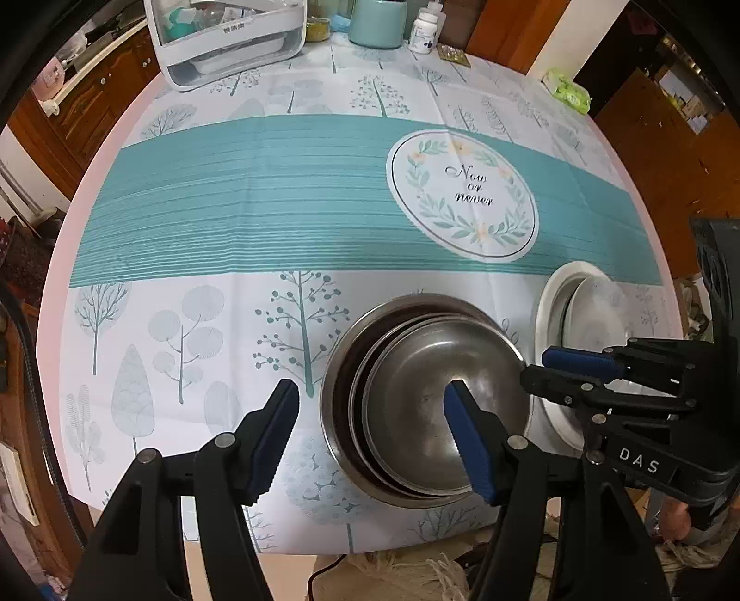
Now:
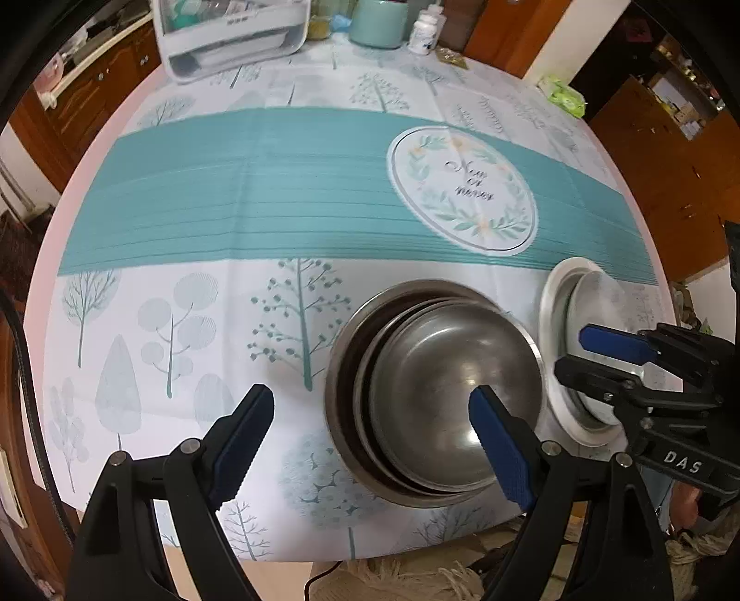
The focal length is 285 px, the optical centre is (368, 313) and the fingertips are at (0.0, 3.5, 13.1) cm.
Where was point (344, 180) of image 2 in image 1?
[344, 190]
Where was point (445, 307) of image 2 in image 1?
[436, 323]
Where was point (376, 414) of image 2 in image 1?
[368, 421]
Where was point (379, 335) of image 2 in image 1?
[375, 347]
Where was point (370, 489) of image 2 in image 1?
[363, 490]
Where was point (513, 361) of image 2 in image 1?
[501, 373]
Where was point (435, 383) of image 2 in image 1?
[425, 392]
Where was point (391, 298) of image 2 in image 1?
[387, 312]
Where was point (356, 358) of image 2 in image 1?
[353, 368]
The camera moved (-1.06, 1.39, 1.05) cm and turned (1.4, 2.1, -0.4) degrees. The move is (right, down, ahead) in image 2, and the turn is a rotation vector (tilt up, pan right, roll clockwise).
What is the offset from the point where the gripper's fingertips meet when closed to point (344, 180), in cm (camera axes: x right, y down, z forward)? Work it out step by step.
Same point in image 1: (344, 190)
Lens distortion: too large to triangulate
Depth by eye: about 26.3 cm
Right of the camera: about -2.4 cm
Down from the camera: about -13.4 cm
Offset = (right, down, depth) - fingertips = (-2.4, -13.4, 26.3) - (0.0, 3.5, 13.1) = (-2.4, -16.9, 13.2) cm
If I closed now, would that point be between the fingertips? no
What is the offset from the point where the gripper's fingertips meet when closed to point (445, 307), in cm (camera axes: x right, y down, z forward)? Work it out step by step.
Same point in image 1: (436, 323)
Lens distortion: small
With the camera's turn undone = (436, 323) rotated by (-1.4, -2.1, 0.4) degrees = (425, 330)
Disparity in y = 330 - 307 = 23 px
Pixels from centre = 330 - 313 = 17 px
Depth = (focal length * move down - pixels from centre * move ahead) / disparity = (285 * 1.39 - 17 * 1.05) / 23 = (396.15 - 17.85) / 23 = 378.3 / 23 = 16.4 cm
Right of the camera = (x - centre x) * depth / focal length = (445 - 368) * 16.4 / 285 = 4.4 cm
Down from the camera = (y - centre y) * depth / focal length = (307 - 313) * 16.4 / 285 = -0.3 cm
Offset = (right, down, depth) - fingertips = (4.4, -0.3, 16.4) - (0.0, 3.5, 13.1) = (4.4, -3.8, 3.3) cm
If I closed now, would that point be between the fingertips? no
